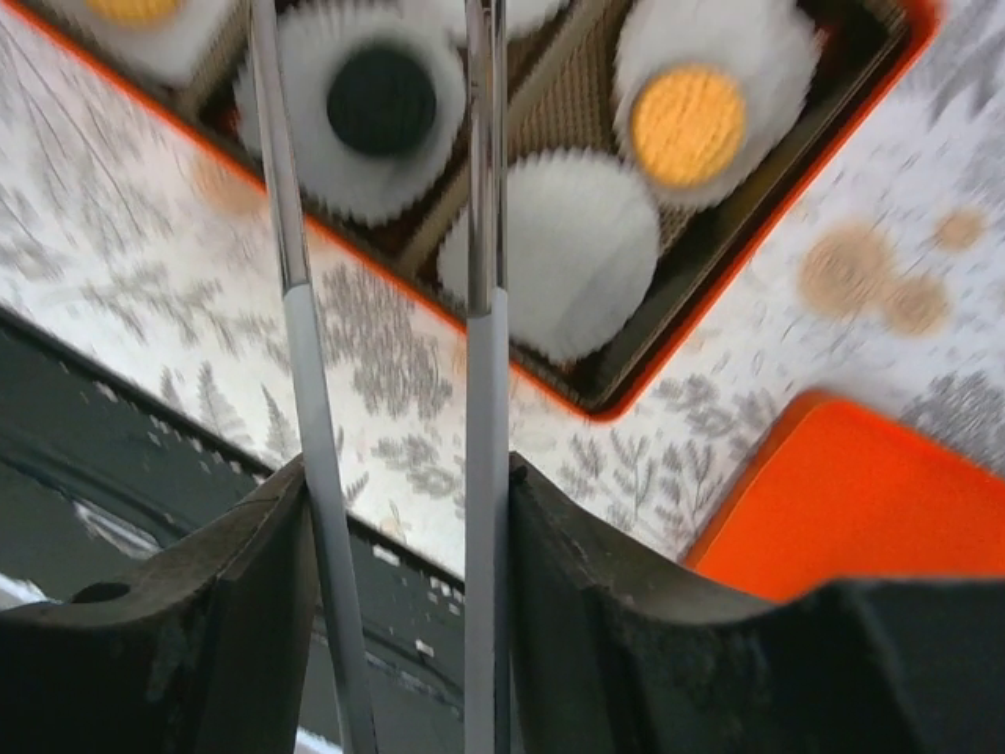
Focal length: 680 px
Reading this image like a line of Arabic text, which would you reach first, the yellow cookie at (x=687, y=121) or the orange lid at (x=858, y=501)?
The orange lid.
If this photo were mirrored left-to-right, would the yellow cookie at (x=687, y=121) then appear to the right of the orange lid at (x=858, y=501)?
Yes.
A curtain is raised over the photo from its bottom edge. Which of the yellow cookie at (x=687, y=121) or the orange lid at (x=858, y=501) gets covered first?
The orange lid.
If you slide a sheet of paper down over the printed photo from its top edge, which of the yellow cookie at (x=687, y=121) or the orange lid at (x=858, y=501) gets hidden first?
The yellow cookie.
